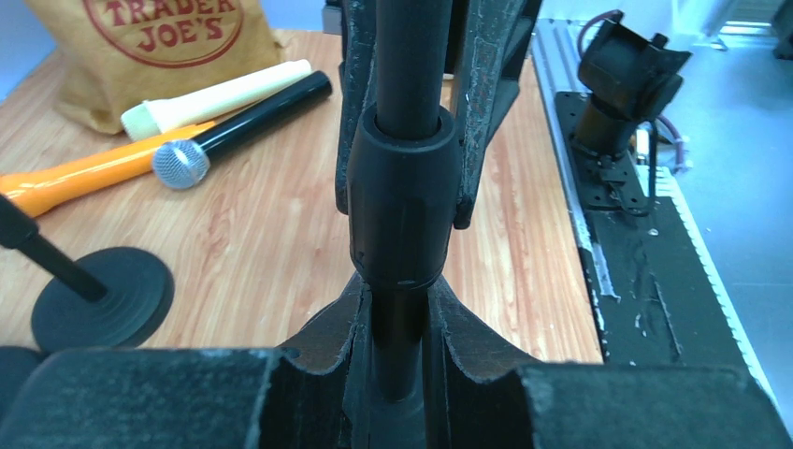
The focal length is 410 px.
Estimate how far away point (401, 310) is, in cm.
10.7
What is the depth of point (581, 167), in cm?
46.5
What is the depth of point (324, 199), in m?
0.44
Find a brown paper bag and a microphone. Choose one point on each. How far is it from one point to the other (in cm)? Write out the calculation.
Brown paper bag: at (150, 49), depth ≈ 43.5 cm
Microphone: at (182, 159), depth ≈ 40.6 cm
Gap in the image plane ≈ 13.6 cm
Depth gap = 43.5 - 40.6 = 2.9 cm
Straight-line distance = √(gap in the image plane² + depth gap²) = √(13.6² + 2.9²) = 13.9 cm
